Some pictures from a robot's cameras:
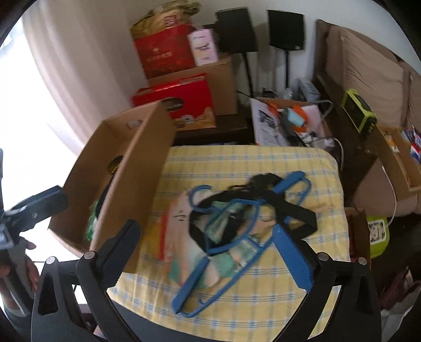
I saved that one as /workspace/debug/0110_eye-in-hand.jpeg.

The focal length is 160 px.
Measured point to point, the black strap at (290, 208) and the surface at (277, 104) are fifty-eight centimetres apart.
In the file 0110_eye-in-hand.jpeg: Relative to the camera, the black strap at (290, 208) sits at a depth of twenty-four centimetres.
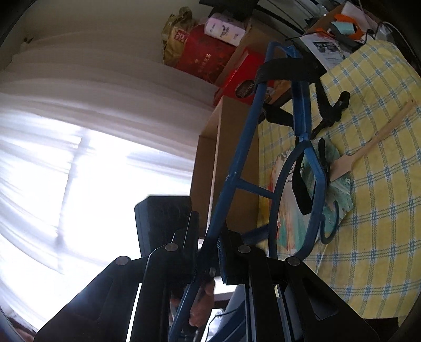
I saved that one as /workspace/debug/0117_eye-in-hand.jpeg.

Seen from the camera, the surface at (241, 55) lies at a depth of fifty-two centimetres.
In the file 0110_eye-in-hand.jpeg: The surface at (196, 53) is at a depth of fifty-three centimetres.
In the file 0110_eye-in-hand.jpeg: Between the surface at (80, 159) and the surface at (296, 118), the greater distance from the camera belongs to the surface at (296, 118).
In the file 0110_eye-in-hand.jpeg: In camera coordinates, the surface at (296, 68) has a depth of seventy-four centimetres.
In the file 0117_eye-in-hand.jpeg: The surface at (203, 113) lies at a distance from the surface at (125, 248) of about sixty-six centimetres.
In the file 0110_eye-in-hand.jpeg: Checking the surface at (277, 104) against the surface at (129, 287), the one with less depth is the surface at (129, 287).
